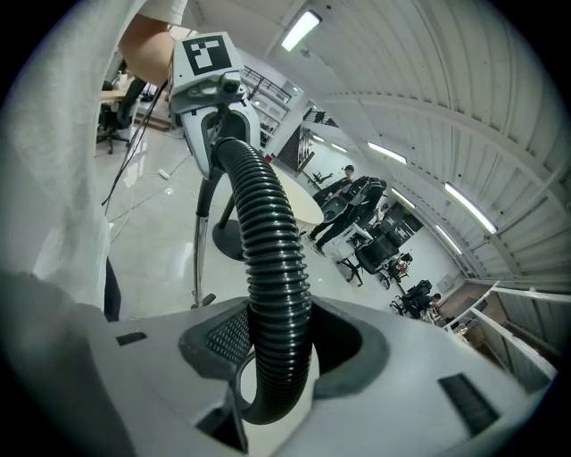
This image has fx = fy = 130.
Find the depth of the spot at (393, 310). 2622mm
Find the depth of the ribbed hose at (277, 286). 82mm
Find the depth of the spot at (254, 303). 86mm
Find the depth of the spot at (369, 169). 4630mm
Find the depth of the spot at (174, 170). 1490mm
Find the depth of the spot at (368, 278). 3012mm
